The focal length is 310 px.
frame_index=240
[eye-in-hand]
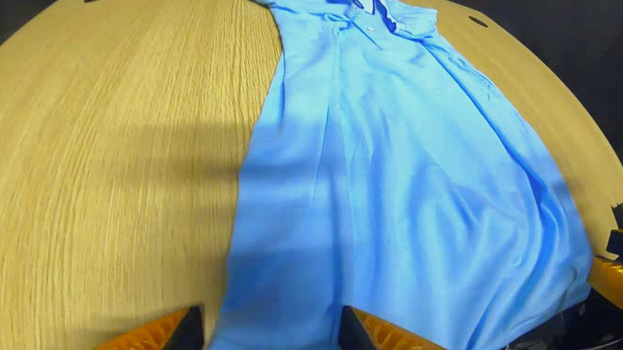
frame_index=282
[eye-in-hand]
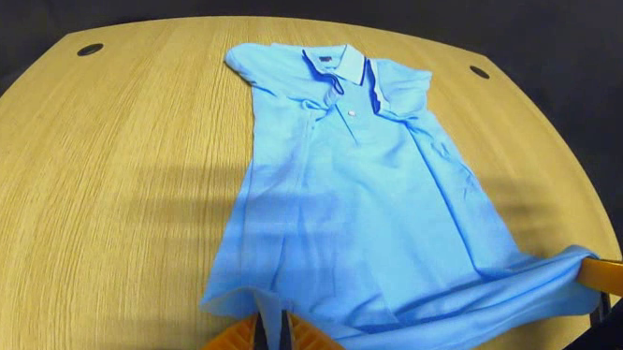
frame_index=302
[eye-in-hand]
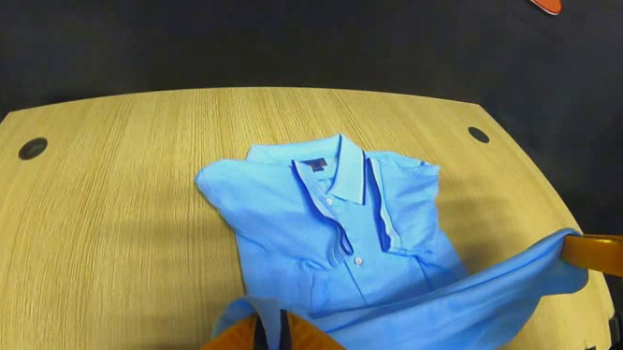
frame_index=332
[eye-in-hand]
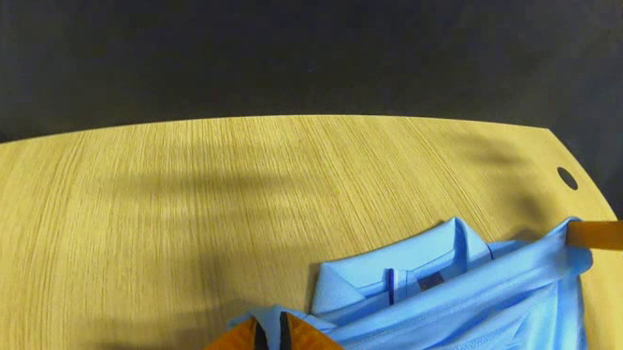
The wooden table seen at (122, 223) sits 20.9 cm from the camera.
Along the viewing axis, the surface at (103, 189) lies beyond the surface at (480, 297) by 3.0 cm.
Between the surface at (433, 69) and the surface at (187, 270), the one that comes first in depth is the surface at (187, 270).
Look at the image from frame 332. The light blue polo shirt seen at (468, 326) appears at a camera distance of 17.6 cm.
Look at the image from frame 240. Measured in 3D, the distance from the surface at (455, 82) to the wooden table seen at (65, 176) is 40.6 cm.
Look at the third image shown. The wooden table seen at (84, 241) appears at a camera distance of 26.2 cm.
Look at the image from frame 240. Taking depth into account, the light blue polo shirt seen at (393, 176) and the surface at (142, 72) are 24.8 cm apart.
